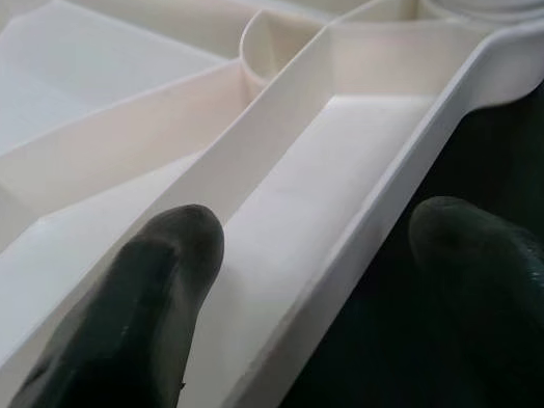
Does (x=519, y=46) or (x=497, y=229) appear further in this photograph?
(x=519, y=46)

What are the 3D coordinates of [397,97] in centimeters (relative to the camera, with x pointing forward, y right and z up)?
(16.6, 5.0, 4.3)

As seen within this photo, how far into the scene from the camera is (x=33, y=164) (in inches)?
6.25

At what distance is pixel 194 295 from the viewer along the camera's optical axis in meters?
0.077

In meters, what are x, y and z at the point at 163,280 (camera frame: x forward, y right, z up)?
(0.065, -0.017, -0.012)

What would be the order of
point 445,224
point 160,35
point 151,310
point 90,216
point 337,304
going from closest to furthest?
point 151,310
point 445,224
point 337,304
point 90,216
point 160,35

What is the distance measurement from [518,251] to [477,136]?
104mm

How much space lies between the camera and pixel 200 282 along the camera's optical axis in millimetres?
80

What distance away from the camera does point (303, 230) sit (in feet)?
0.454

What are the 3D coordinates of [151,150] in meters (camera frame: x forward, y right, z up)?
(0.169, -0.049, 0.022)

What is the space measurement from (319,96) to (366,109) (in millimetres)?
20

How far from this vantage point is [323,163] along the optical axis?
0.511 ft

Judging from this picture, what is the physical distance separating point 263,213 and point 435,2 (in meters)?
0.100

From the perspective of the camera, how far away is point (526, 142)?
15.1 centimetres

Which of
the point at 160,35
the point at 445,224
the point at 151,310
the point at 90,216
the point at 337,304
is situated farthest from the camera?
the point at 160,35

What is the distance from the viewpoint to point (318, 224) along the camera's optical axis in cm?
13.8

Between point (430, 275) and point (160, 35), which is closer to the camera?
point (430, 275)

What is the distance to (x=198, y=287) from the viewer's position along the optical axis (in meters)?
0.079

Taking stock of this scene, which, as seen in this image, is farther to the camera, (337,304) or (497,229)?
(337,304)

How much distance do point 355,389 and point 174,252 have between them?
6.5 cm

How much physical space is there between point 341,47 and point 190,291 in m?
0.128

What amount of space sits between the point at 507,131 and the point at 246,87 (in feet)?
0.340

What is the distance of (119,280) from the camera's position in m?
0.064
